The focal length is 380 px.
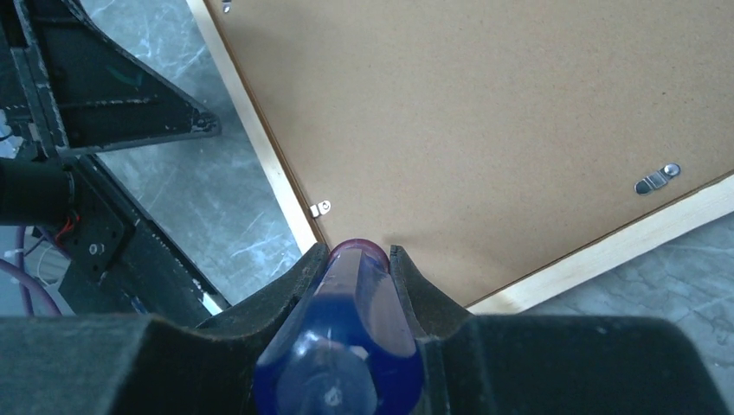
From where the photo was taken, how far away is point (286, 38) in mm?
288

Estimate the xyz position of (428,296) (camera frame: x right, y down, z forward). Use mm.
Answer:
(13, 22, 90)

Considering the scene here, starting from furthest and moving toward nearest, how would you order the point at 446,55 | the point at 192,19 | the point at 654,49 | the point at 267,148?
the point at 192,19 → the point at 267,148 → the point at 446,55 → the point at 654,49

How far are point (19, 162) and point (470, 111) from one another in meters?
0.398

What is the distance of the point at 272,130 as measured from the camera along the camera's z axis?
288 millimetres

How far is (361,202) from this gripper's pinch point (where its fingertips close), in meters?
0.109

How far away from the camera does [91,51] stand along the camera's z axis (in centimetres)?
18.8

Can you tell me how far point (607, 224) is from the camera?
201 millimetres

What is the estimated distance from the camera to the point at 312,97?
27.6cm

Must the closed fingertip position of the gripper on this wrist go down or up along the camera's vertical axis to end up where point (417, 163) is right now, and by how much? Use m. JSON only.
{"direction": "up", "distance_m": 0.046}

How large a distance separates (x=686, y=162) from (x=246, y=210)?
0.948ft

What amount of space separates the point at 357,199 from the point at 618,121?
0.525 feet

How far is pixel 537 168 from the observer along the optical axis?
0.216m

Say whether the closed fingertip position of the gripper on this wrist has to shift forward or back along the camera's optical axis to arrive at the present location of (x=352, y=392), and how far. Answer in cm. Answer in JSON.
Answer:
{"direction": "back", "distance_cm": 9.1}

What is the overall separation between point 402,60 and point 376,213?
103mm

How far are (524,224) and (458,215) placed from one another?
3.8 cm

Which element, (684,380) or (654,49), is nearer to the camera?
(684,380)

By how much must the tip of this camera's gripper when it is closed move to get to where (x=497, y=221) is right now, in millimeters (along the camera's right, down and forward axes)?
(79, -9, 73)

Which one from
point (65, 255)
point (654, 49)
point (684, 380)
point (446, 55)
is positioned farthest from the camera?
point (65, 255)

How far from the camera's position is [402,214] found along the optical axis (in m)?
0.244

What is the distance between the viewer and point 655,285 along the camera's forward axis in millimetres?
199

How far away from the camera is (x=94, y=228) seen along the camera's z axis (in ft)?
1.178

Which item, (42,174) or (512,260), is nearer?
(512,260)

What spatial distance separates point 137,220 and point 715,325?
0.431m

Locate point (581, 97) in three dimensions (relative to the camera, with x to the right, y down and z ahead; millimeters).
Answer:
(116, -61, 209)

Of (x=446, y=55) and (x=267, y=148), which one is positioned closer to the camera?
(x=446, y=55)

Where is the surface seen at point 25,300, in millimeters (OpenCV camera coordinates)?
(-374, 102, 398)
